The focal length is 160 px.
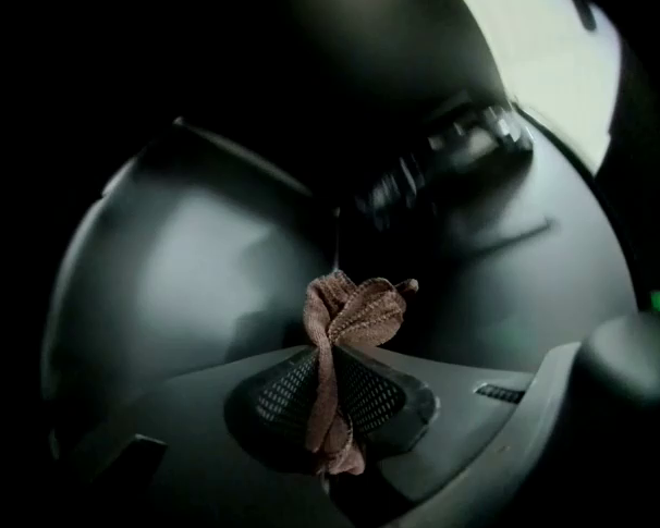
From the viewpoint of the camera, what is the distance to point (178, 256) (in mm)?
121

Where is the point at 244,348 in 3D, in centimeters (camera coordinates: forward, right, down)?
(14.6, -8.6, 8.7)

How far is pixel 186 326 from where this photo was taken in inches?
4.56

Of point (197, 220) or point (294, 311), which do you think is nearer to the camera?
point (197, 220)

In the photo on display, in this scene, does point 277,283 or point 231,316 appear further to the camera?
point 277,283

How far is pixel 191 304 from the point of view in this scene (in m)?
0.12

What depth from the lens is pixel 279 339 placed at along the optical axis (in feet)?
0.56

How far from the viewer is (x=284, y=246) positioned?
0.671 feet

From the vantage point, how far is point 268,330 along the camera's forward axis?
16.7 centimetres

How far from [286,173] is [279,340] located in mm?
226

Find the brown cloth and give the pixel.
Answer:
(357, 310)

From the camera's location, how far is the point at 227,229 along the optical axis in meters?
0.16

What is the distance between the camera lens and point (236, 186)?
17.4 centimetres

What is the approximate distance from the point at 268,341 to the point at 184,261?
0.12 m

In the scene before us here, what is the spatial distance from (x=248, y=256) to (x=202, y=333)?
0.302 ft

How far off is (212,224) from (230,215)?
23 mm

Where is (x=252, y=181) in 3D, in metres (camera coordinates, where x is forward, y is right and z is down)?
(0.189, -0.102, -0.108)
